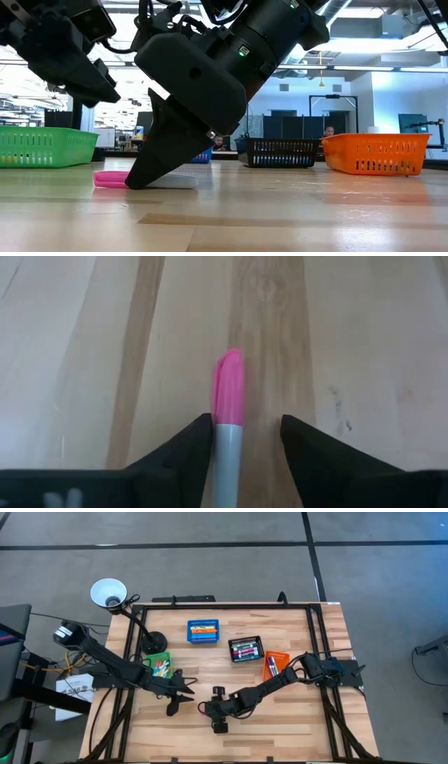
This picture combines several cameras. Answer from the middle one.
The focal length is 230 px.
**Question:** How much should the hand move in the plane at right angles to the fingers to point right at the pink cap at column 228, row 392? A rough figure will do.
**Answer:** Left 8 millimetres / up 15 millimetres

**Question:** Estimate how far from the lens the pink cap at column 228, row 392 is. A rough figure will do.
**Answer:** 103 millimetres

